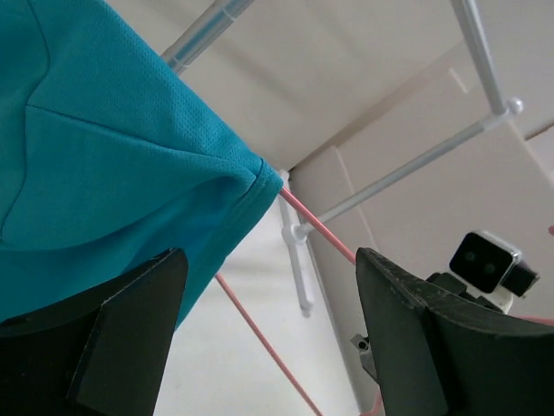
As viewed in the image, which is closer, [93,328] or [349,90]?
[93,328]

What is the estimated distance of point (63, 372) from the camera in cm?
6.7

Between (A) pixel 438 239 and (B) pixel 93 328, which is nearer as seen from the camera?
(B) pixel 93 328

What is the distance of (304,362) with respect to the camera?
0.68 metres

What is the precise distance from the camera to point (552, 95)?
1151 millimetres

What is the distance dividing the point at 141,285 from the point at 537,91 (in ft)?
4.49

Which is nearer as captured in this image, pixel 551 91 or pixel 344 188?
pixel 344 188

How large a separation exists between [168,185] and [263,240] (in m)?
0.60

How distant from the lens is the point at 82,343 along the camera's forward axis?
7.3 centimetres

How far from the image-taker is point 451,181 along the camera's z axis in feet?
2.56

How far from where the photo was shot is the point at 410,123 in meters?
0.86

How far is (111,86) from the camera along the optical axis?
0.520 feet

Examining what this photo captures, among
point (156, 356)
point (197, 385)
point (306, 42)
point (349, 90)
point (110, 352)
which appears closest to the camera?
point (110, 352)

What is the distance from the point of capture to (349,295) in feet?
2.85

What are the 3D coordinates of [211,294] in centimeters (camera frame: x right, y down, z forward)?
(-10.6, 14.1, 57.7)

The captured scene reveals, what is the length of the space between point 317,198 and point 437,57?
17.62 inches

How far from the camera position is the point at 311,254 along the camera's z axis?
93.1 cm

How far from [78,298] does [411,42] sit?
837mm

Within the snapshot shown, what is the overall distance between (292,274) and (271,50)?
46.0 cm

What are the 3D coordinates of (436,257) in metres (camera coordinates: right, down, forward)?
(0.351, 0.110, 0.769)

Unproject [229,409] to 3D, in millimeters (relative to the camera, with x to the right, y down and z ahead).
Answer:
(-68, 289, 501)

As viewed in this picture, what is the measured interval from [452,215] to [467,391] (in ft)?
2.58

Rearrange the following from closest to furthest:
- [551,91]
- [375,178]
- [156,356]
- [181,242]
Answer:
[156,356]
[181,242]
[375,178]
[551,91]
